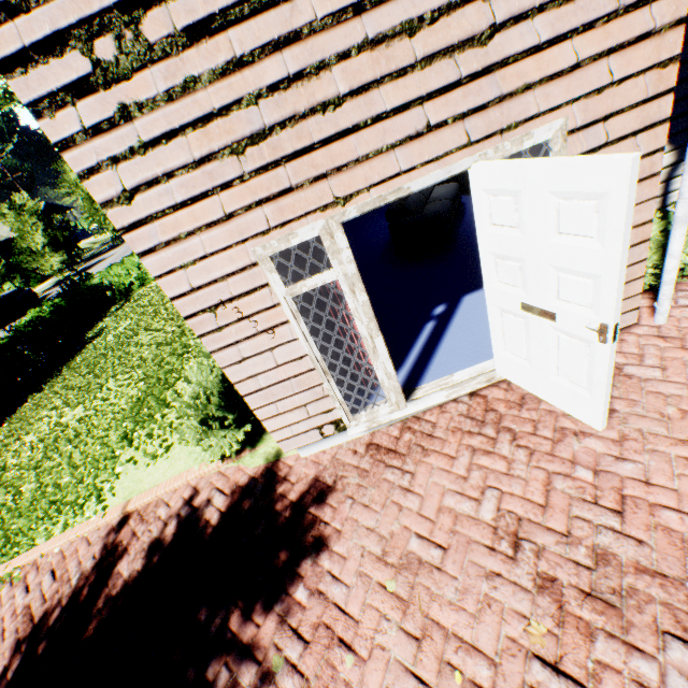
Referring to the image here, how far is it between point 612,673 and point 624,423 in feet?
6.23

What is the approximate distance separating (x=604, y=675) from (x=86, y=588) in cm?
522

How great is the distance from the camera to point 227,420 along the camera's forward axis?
4.48 meters

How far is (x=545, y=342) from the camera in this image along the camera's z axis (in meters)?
2.91

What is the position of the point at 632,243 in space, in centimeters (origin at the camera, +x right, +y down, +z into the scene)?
(265, -92, 316)

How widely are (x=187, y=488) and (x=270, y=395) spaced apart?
2.32m

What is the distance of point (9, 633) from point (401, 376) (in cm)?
570

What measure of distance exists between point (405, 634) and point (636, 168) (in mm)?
3353

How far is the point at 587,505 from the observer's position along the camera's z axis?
275cm

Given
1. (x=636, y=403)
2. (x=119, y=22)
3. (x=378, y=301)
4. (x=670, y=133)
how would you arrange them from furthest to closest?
(x=378, y=301) > (x=670, y=133) > (x=636, y=403) > (x=119, y=22)

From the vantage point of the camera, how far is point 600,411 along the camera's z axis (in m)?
2.81

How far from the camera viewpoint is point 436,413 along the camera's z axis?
400 cm

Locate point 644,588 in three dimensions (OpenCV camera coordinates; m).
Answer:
(1.99, 1.62, 2.28)

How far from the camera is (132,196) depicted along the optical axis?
2383 mm

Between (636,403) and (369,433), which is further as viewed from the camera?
(369,433)

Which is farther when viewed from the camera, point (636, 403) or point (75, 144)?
point (636, 403)

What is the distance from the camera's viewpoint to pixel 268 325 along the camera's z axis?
308cm

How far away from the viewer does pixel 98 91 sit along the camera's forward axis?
2.06 m

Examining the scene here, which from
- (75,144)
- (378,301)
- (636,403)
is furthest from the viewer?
(378,301)

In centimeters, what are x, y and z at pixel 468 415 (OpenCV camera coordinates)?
(138, 79, 381)

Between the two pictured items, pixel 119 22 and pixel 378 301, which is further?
pixel 378 301

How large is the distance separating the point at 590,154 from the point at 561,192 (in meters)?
0.98

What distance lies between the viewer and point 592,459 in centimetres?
299
